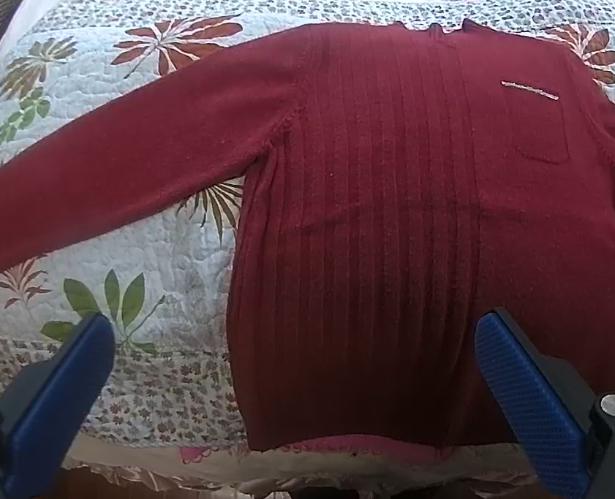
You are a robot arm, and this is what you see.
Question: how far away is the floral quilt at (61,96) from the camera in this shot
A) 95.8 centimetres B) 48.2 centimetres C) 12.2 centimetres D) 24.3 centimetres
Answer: B

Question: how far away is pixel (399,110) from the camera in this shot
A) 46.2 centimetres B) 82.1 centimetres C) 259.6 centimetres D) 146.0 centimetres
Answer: A

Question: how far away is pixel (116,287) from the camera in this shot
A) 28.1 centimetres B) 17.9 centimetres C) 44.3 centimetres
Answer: C

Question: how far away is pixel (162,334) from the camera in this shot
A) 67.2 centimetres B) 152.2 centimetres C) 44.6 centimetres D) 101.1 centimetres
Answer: C

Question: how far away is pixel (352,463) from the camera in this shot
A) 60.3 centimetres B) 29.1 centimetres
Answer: A

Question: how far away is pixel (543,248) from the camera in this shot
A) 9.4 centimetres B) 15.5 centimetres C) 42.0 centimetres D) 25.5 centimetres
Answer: C

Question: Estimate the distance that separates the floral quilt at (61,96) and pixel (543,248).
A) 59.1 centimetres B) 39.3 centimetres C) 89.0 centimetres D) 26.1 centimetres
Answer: A

